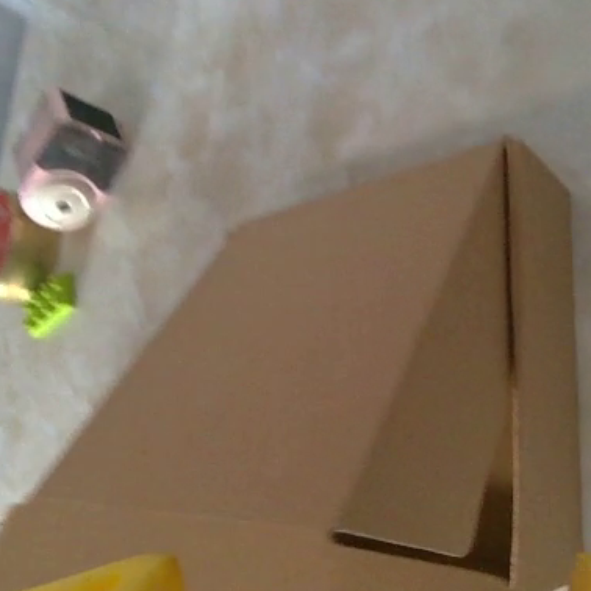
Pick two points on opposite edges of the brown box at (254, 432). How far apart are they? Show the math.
Physical span ≈ 18.0 cm
Edges: (79, 435), (575, 429)
Span in pixels = √((575 - 79)² + (435 - 429)²) = 496 px
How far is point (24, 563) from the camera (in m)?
0.190
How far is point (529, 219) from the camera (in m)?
0.208
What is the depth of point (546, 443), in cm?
20.8
